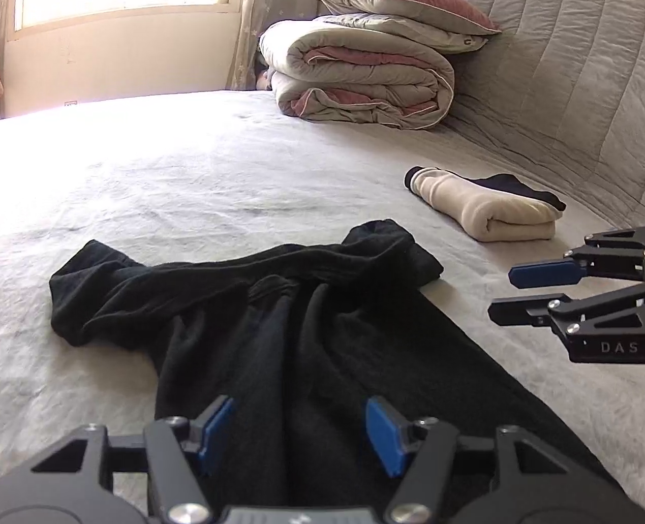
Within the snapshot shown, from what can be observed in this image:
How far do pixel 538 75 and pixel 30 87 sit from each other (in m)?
2.555

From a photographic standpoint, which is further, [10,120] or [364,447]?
[10,120]

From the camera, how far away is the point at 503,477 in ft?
0.208

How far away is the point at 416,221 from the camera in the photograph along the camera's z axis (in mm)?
477

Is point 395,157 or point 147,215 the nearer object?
point 147,215

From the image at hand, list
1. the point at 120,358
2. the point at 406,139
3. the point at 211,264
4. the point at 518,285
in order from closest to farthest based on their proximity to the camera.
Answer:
the point at 120,358 < the point at 518,285 < the point at 211,264 < the point at 406,139

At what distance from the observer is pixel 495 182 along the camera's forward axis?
564 millimetres

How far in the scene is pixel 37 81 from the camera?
1648 mm

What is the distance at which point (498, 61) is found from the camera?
94.1 cm

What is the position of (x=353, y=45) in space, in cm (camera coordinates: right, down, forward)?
(8.8, -57.4, 88.6)

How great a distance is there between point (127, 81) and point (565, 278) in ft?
8.062

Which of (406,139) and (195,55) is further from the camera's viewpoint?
(195,55)

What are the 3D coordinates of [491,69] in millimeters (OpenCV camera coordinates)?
(512, -597, 964)

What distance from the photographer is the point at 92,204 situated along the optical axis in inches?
16.26

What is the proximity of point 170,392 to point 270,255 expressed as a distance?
0.527 feet

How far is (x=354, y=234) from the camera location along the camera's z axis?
338mm

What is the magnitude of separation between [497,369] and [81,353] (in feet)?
0.981

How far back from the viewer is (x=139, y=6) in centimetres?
175.4

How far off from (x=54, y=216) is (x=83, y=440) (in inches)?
16.49

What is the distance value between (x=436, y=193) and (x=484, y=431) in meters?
0.363

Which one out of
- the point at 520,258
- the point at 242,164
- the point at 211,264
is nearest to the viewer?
the point at 211,264

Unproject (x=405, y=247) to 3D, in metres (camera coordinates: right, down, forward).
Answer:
(0.069, -0.013, 0.312)

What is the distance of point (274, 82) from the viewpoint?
118.7 cm
